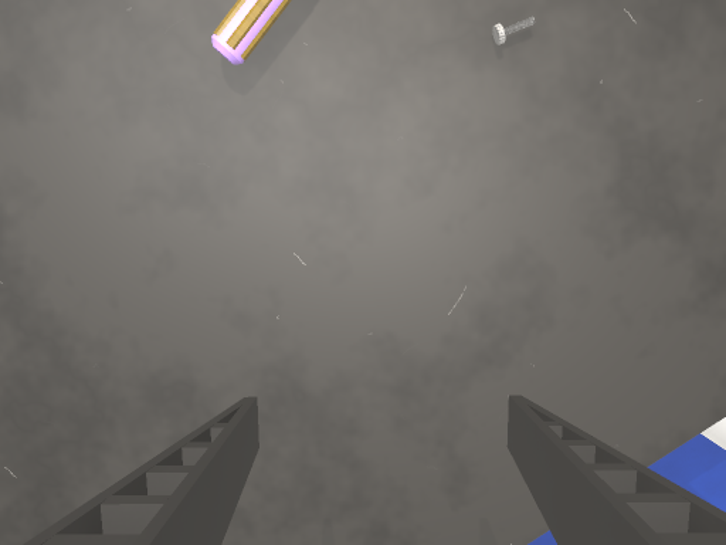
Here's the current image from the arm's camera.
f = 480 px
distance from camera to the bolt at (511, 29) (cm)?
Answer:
24.4 centimeters
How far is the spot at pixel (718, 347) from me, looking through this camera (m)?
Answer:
0.270 meters
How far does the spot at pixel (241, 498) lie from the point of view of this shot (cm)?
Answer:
28.5 centimeters
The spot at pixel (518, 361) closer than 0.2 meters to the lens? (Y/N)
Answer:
N
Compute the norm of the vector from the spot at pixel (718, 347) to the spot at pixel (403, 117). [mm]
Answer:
217 millimeters
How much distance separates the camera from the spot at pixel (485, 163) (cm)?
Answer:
25.9 centimeters
